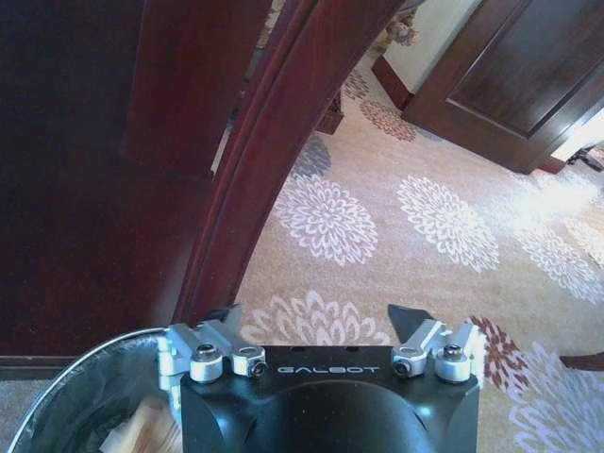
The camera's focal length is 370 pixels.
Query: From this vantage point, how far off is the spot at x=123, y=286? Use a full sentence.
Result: The spot at x=123, y=286 has a depth from the camera of 583mm.
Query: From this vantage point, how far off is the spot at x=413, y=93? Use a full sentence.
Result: The spot at x=413, y=93 has a depth from the camera of 1761mm.
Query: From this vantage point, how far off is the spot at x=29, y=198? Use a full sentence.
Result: The spot at x=29, y=198 has a depth from the camera of 607mm.
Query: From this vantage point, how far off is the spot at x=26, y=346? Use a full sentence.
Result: The spot at x=26, y=346 has a depth from the camera of 481mm.
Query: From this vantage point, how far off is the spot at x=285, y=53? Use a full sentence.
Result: The spot at x=285, y=53 has a depth from the camera of 297mm.
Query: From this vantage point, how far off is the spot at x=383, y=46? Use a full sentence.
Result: The spot at x=383, y=46 has a depth from the camera of 2035mm.
